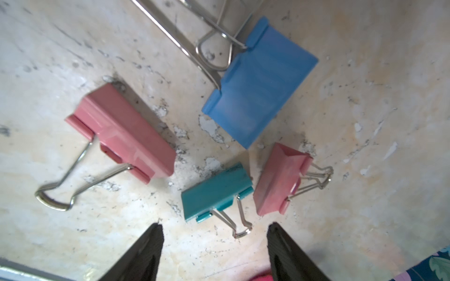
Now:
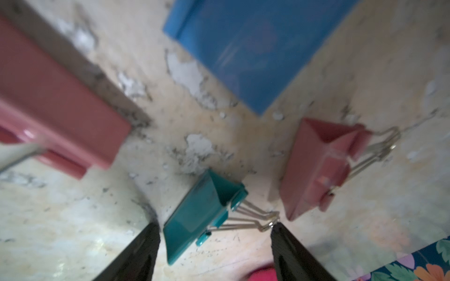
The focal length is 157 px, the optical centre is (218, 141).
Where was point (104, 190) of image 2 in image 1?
[151, 194]
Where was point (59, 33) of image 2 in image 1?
[151, 110]
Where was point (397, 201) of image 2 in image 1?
[367, 210]
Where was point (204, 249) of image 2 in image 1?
[211, 248]
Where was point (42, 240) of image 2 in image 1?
[102, 232]
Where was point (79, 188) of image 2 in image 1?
[137, 192]
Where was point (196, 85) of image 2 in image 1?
[213, 130]
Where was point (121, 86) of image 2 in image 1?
[174, 132]
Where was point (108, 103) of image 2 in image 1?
[166, 141]
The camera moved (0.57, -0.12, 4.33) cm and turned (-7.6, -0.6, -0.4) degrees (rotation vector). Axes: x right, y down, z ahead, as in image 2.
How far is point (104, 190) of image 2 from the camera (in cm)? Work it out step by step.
Same point in image 1: (151, 194)
Lens distortion: small
Corrected for the turn = (151, 194) rotated by (7.6, 0.6, 0.4) degrees = (155, 171)
Parallax in x = 155 - 104 = 51 px
Pixels from centre = 155 - 218 = -63 px
Depth = (focal length * move right - pixels from centre * move ahead) / parallax = (157 * 0.57 - (-63) * 4.33) / 51 = (89.49 - (-272.79)) / 51 = 362.28 / 51 = 7.1 cm
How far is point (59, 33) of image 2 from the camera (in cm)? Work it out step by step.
Same point in image 1: (151, 110)
Lens distortion: small, but non-square pixels can throw off triangulation
Estimated depth ~ 4.0 cm
